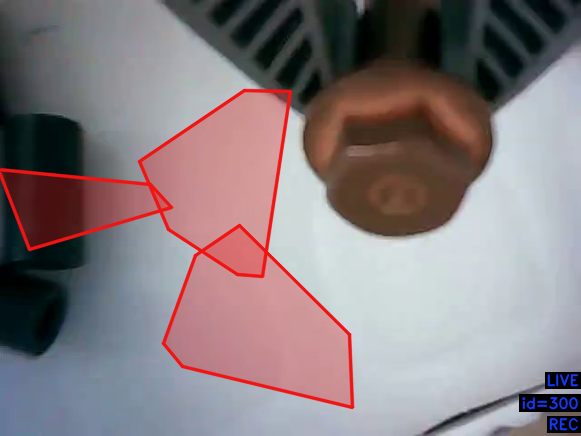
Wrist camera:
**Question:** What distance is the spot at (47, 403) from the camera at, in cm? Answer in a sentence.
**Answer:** From the viewpoint of this photo, the spot at (47, 403) is 25.0 centimetres away.

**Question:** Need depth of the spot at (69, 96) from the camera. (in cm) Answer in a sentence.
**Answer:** The camera sees the spot at (69, 96) at a depth of 21.7 centimetres.

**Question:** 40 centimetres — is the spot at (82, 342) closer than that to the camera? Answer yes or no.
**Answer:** yes

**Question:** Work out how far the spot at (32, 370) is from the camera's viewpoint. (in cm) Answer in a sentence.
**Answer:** The spot at (32, 370) sits 24.5 centimetres from the camera.

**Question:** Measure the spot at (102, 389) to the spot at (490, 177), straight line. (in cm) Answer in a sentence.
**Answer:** As the crow flies, the spot at (102, 389) to the spot at (490, 177) is 25.3 centimetres.

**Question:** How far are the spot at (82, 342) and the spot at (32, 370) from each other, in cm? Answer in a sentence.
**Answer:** The segment joining the spot at (82, 342) and the spot at (32, 370) has a length of 3.6 centimetres.

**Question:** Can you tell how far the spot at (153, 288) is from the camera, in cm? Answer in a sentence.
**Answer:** The camera is separated from the spot at (153, 288) by 23.6 centimetres.

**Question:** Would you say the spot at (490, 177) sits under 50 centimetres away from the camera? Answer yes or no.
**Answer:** yes

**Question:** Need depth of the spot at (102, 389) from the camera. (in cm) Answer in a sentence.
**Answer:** From the viewpoint of this photo, the spot at (102, 389) is 24.8 centimetres away.

